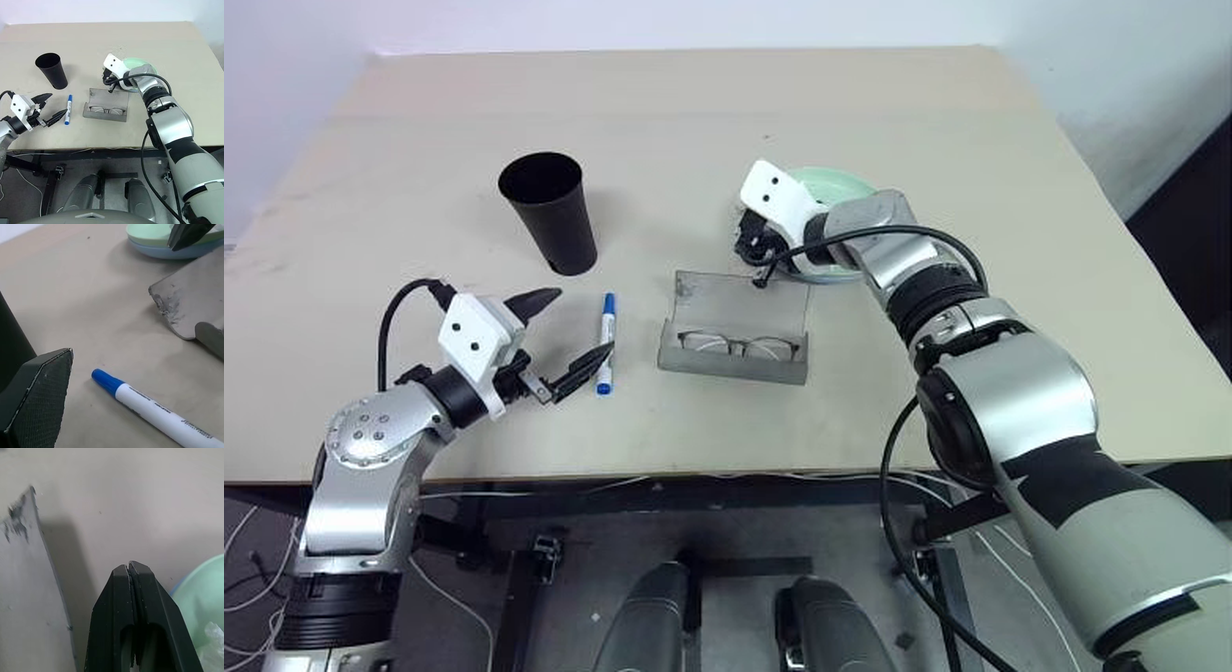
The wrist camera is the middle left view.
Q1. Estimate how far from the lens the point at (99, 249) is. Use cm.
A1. 38.9 cm

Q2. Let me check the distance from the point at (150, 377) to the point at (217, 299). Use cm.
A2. 9.9 cm

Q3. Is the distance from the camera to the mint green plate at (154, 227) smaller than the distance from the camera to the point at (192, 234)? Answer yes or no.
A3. No

